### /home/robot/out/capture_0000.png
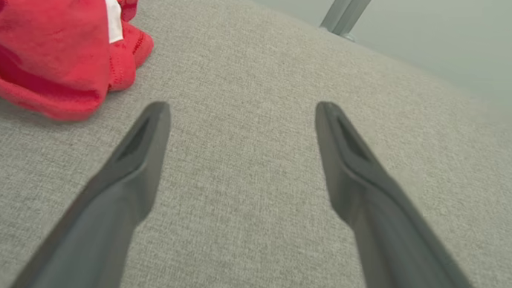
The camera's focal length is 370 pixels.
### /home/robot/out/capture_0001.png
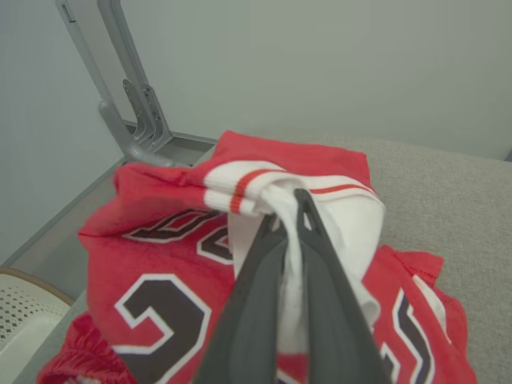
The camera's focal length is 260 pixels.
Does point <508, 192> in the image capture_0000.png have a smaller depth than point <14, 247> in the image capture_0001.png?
yes
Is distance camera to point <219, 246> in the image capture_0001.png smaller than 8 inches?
yes
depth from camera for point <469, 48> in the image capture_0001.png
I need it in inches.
16.1
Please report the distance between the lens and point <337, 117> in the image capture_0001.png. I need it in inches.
24.2
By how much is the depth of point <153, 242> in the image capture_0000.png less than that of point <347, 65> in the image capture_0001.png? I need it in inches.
13.3
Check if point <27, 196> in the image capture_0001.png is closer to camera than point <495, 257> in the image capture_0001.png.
no
